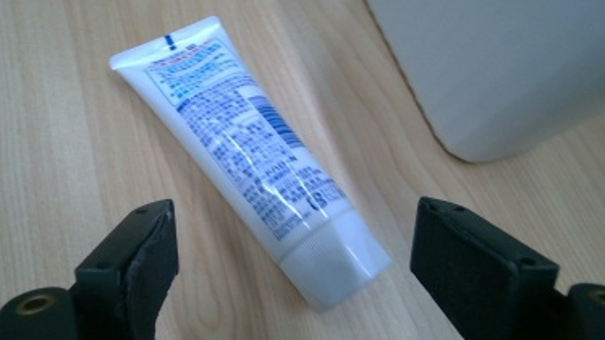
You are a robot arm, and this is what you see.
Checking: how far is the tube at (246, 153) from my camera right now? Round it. Roughly 14 centimeters from the viewpoint.
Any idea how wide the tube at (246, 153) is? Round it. Approximately 4 centimeters.
